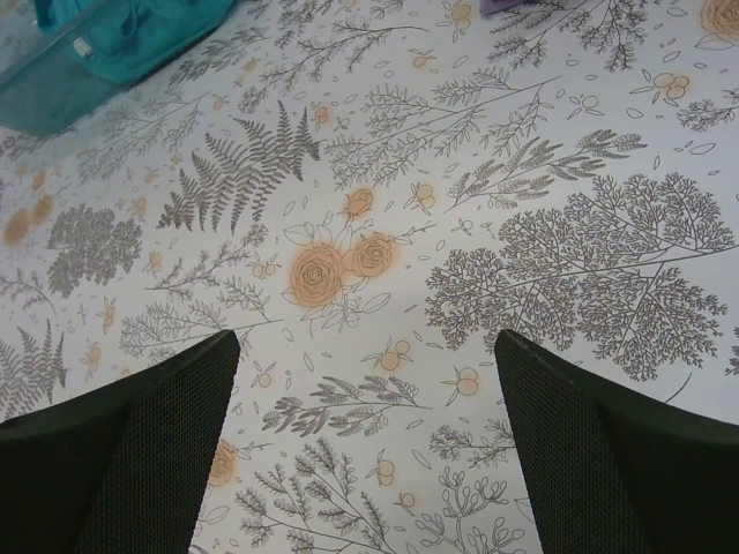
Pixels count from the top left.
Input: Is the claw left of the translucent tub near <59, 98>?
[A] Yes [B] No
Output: [B] No
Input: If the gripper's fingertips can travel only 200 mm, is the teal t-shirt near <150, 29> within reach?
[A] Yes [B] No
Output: [B] No
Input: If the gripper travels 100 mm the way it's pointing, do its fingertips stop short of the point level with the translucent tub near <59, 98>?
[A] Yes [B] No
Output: [A] Yes
